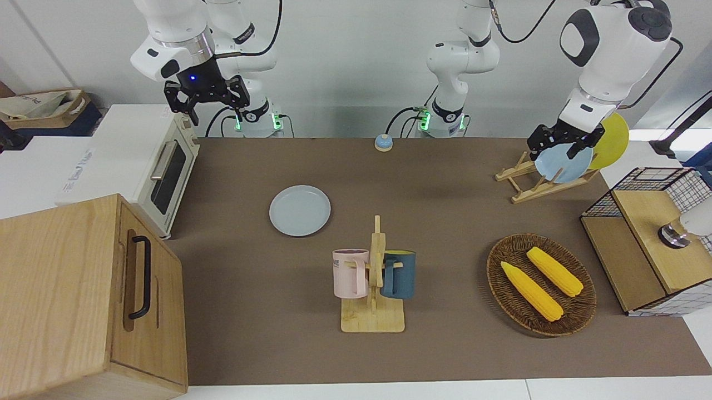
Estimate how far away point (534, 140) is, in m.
0.766
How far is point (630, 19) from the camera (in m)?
0.542
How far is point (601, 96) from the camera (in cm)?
62.6
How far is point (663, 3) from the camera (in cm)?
61.3
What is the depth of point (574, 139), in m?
0.763
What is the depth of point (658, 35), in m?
0.533
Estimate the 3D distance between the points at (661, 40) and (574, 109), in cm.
15.0
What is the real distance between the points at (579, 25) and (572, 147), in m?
0.296
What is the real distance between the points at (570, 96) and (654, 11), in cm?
16.6
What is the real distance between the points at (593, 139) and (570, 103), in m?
0.177
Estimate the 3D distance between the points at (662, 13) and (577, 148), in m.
0.310
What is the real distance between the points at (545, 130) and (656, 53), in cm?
22.1
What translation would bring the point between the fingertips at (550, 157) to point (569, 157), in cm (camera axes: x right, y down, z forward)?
4.3, 0.1, -0.8
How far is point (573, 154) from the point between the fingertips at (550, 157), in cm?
4.9
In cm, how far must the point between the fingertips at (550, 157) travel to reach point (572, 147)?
5.1
